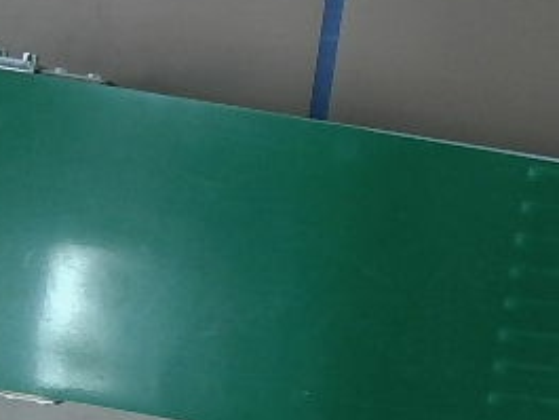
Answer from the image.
Question: Range to the point at (444, 55) in cm?
Answer: 52.3 centimeters

Question: When you look at this picture and think about how far things are from the camera, which would you say is nearer, the point at (81, 70) or the point at (85, 279)?
Answer: the point at (85, 279)

Question: is the camera less than 100 centimeters away from the point at (201, 288)
Answer: yes

Question: How far off is the point at (81, 70) from the point at (526, 408) in cm?
Answer: 29.1 centimeters

Question: How much distance lies between the point at (85, 279) and the point at (216, 262), point to point in cm?
Answer: 6.3 centimeters

Question: In three-dimensional space, how far apart are the point at (444, 55) and the point at (201, 288) in cm?
Answer: 18.2 centimeters

Question: More than 98 centimeters between the camera and the point at (216, 262)?
Answer: no

